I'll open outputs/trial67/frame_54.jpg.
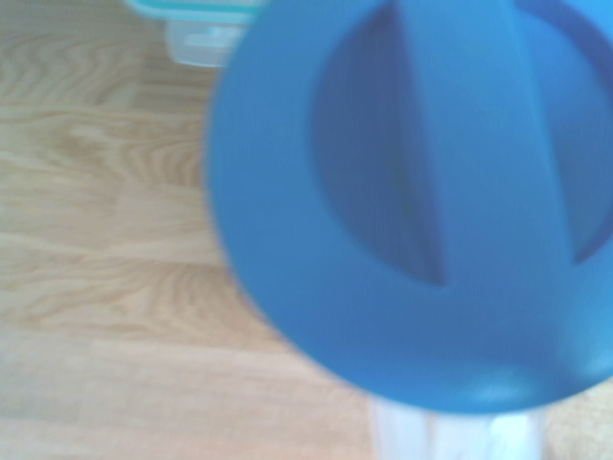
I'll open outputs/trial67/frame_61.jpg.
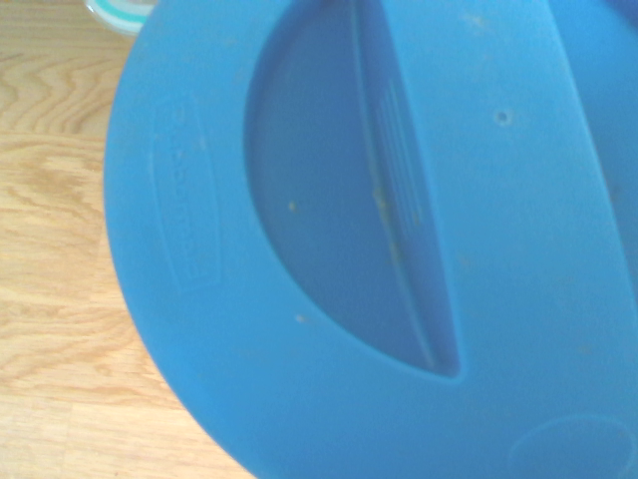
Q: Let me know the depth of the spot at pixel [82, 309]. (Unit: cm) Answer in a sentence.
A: Judging by eye, the spot at pixel [82, 309] is 33.6cm from the camera.
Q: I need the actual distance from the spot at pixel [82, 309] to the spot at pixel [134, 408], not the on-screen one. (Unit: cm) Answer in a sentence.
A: The direct distance between the spot at pixel [82, 309] and the spot at pixel [134, 408] works out to 6.2cm.
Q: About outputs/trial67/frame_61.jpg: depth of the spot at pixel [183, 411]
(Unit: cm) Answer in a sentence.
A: In camera coordinates, the spot at pixel [183, 411] has a depth of 32.4cm.
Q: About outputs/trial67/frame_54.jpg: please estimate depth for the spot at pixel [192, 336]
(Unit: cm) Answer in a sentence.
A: The estimated depth of the spot at pixel [192, 336] from the camera is 36.2cm.
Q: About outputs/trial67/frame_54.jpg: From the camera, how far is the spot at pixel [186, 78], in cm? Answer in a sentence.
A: Seen from the camera, the spot at pixel [186, 78] lies at a depth of 40.2cm.
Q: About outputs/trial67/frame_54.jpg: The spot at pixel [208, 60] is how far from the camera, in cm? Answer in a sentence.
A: The z-distance from the camera to the spot at pixel [208, 60] is 35.8cm.
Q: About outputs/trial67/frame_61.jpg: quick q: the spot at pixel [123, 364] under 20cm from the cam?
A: nope
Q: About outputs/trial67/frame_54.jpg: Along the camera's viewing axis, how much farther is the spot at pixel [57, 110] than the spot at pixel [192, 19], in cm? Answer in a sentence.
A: The extra depth of the spot at pixel [57, 110] over the spot at pixel [192, 19] is 5.6cm.
